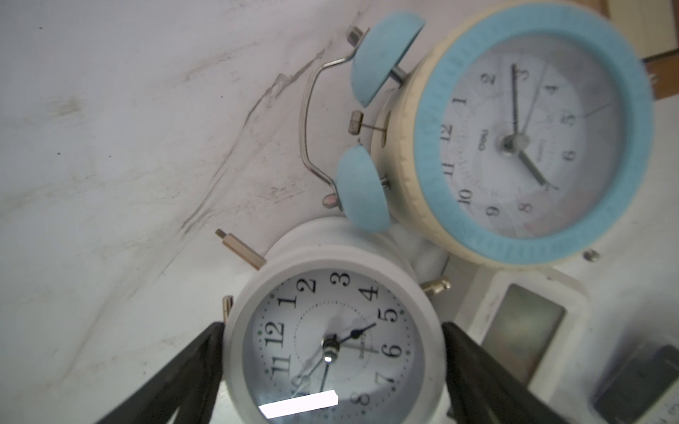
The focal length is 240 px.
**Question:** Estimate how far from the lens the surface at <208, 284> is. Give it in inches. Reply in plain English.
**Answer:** From where the picture was taken, the surface at <208, 284> is about 5.2 inches away.

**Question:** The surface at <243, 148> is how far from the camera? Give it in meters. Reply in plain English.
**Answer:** The estimated depth of the surface at <243, 148> from the camera is 0.127 meters.

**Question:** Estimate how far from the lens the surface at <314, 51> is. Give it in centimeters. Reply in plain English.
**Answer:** Seen from the camera, the surface at <314, 51> lies at a depth of 12.5 centimeters.

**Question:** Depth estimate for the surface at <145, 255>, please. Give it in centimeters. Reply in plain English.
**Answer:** From where the picture was taken, the surface at <145, 255> is about 12.9 centimeters away.

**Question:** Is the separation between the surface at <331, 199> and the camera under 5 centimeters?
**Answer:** nope

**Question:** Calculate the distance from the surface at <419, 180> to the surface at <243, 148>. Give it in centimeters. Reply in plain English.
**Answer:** The straight-line distance between the surface at <419, 180> and the surface at <243, 148> is 9.3 centimeters.

